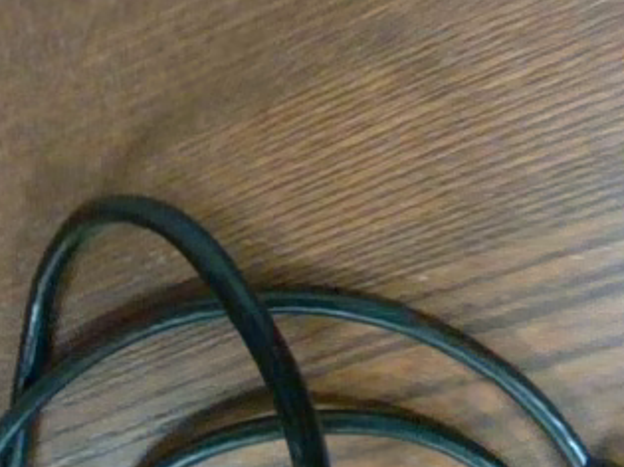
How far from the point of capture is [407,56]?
14.1cm

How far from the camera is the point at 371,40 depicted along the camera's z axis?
14.1 centimetres

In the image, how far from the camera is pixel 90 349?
14.7cm

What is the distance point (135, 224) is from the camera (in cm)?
14.3

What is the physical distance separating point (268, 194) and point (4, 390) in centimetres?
8.3

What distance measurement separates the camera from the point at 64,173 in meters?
0.149

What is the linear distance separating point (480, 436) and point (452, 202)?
0.053 metres

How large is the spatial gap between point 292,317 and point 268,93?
0.166ft

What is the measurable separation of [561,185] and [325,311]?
5.7cm

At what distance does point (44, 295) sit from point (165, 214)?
3.7 centimetres

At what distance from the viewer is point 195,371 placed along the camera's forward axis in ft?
0.494

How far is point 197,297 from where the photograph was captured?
0.483 feet

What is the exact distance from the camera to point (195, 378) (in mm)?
151

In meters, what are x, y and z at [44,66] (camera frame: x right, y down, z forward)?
(-0.062, -0.039, 0.147)

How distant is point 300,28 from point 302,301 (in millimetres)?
60

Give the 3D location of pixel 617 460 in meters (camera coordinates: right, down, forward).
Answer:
(0.068, 0.051, 0.145)

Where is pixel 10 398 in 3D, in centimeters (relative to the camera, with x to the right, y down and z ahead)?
(-7.3, 4.0, 15.1)

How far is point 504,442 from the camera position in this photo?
14.6cm
